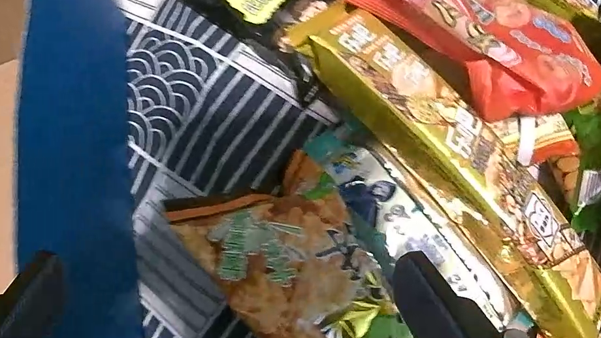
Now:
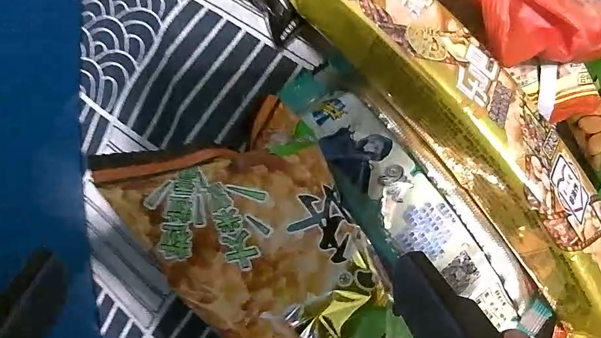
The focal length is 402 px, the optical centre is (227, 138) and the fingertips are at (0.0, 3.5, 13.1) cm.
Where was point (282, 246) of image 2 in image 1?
[313, 268]
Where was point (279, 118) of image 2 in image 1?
[306, 169]
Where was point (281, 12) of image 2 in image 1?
[305, 78]
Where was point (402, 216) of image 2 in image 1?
[403, 245]
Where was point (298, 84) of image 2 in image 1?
[320, 139]
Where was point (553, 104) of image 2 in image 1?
[532, 149]
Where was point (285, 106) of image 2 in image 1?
[311, 159]
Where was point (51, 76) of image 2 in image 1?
[101, 124]
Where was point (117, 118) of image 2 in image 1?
[166, 165]
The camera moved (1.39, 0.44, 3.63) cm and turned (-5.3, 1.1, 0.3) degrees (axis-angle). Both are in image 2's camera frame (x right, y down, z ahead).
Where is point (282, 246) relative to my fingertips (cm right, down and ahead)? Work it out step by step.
Same point in image 1: (313, 268)
Lens distortion: too large to triangulate
Depth ≈ 10.9 cm
Right of the camera = (x - centre x) · depth / focal length = (282 - 227) · 10.9 / 402 = 1.5 cm
Down from the camera = (y - centre y) · depth / focal length = (246 - 138) · 10.9 / 402 = 2.9 cm
From the fingertips = (right, down, depth) - fingertips = (1.5, 2.9, 10.9) - (0.0, 3.5, 13.1) = (1.5, -0.6, -2.2) cm
Between the fingers? maybe
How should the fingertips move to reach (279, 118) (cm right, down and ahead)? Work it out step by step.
Same point in image 1: (306, 169)
Lens distortion: small
Without the rotation = (306, 169) rotated by (5.3, -1.1, -0.3) degrees = (298, 131)
Shift in x = 298 - 279 = 19 px
Pixels from centre = 298 - 227 = 71 px
Depth = (focal length · move right - pixels from centre · move ahead) / shift = (402 · 1.39 - 71 · 3.63) / 19 = (558.78 - 257.73) / 19 = 301.05 / 19 = 15.8 cm
Right of the camera = (x - centre x) · depth / focal length = (279 - 227) · 15.8 / 402 = 2.0 cm
Down from the camera = (y - centre y) · depth / focal length = (118 - 138) · 15.8 / 402 = -0.8 cm
From the fingertips = (right, down, depth) - fingertips = (2.0, -0.8, 15.8) - (0.0, 3.5, 13.1) = (2.0, -4.3, 2.7) cm
Between the fingers? no
